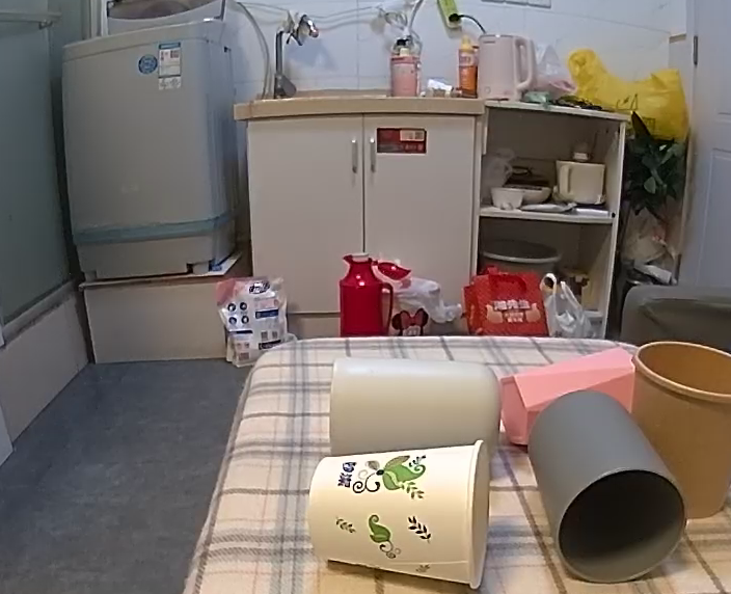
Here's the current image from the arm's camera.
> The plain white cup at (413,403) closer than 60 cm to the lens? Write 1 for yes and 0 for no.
1
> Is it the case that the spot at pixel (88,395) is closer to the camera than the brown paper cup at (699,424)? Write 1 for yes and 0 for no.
0
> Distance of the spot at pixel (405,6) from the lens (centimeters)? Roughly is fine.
221
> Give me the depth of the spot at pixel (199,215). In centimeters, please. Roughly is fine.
193
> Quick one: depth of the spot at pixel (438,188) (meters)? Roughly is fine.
1.98
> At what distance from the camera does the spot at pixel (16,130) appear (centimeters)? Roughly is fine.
162
